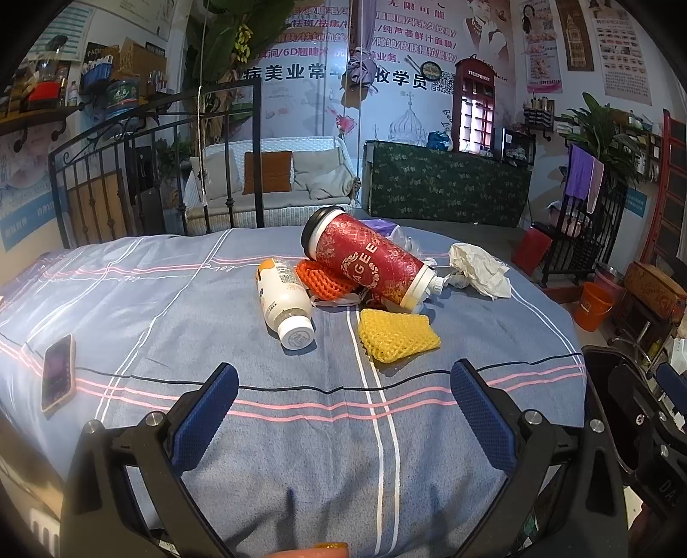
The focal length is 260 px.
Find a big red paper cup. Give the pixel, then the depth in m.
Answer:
[367,262], 0.346 m

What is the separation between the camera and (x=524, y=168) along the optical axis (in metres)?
2.253

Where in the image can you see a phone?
(58, 370)

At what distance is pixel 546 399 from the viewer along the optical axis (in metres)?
0.216

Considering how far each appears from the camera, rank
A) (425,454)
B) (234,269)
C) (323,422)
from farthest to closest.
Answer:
(234,269) → (323,422) → (425,454)

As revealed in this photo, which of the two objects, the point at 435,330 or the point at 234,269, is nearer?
the point at 435,330

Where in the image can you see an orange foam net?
(321,279)

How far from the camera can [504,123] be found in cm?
225.8

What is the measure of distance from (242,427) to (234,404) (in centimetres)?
2.9

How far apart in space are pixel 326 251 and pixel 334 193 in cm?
130.0

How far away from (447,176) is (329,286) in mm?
2383

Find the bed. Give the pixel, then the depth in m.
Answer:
[129, 309], 0.339 m

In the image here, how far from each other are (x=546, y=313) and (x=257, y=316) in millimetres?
463

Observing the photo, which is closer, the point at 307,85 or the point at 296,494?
the point at 296,494

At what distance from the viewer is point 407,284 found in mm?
338

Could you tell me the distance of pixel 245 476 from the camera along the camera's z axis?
6.35 inches

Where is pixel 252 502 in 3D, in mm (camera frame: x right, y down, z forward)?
(-71, 163, 142)

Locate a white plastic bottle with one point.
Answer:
[285, 301]

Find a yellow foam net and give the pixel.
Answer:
[397,335]

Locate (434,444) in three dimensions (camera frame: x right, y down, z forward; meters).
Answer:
(0.078, 0.136, 0.193)

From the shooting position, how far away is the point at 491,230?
2363mm

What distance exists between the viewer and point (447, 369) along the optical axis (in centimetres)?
27.1

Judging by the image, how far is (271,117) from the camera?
2.140m
